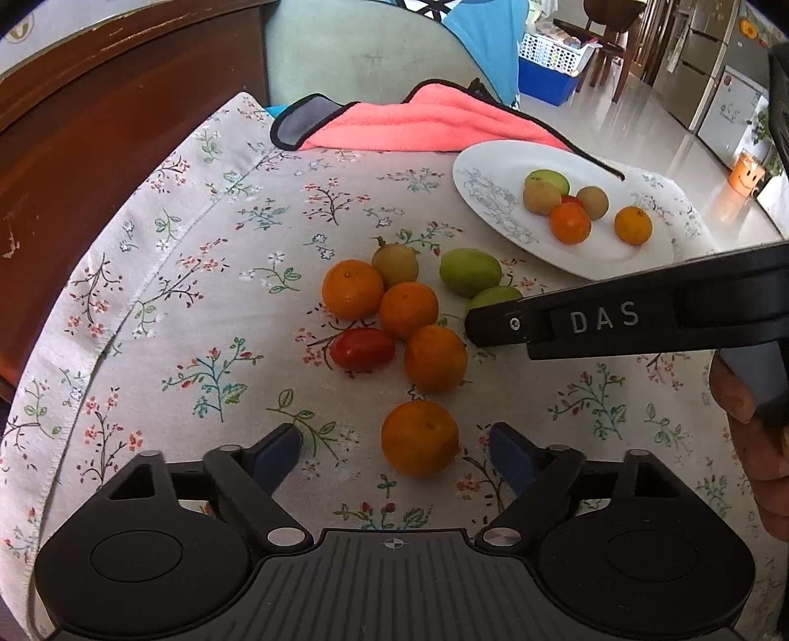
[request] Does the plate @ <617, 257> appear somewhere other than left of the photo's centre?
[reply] yes
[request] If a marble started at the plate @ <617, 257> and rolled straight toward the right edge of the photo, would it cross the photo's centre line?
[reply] no
